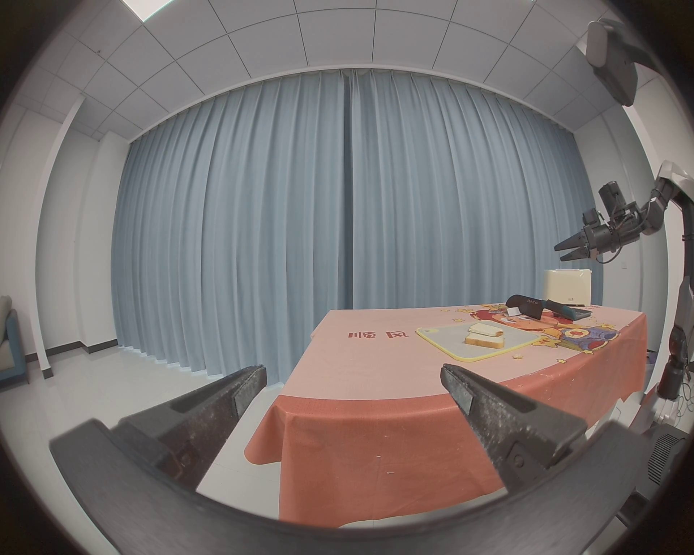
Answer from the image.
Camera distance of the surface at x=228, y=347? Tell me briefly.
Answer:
1.30 meters.
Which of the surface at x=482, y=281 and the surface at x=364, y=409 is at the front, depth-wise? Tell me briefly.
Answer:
Looks like the surface at x=364, y=409.
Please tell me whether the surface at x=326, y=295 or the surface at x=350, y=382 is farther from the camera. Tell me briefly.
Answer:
The surface at x=326, y=295 is further.
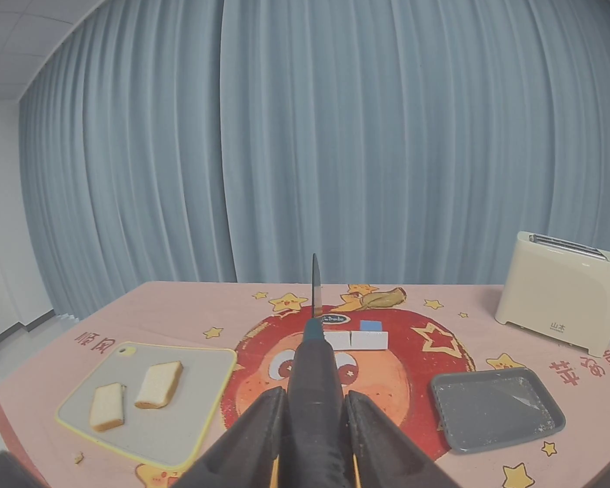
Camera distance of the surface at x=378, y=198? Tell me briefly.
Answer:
0.94 meters.
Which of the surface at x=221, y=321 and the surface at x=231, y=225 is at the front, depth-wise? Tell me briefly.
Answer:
Looks like the surface at x=221, y=321.
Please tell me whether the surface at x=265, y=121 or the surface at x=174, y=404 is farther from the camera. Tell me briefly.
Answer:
The surface at x=265, y=121 is further.
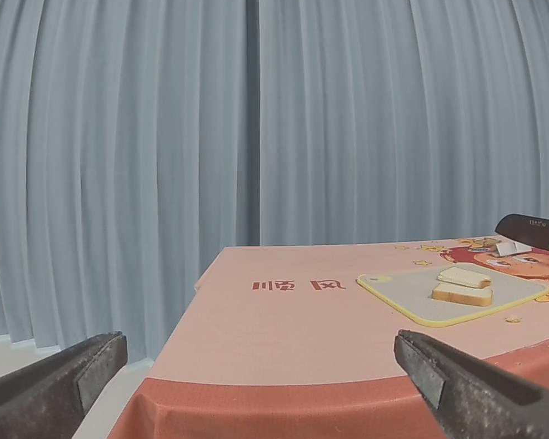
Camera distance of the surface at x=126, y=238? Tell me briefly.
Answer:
1.26 meters.
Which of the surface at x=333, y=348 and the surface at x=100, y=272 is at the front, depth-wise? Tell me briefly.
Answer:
Looks like the surface at x=333, y=348.
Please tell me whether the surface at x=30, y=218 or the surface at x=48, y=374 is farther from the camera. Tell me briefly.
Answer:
The surface at x=30, y=218 is further.
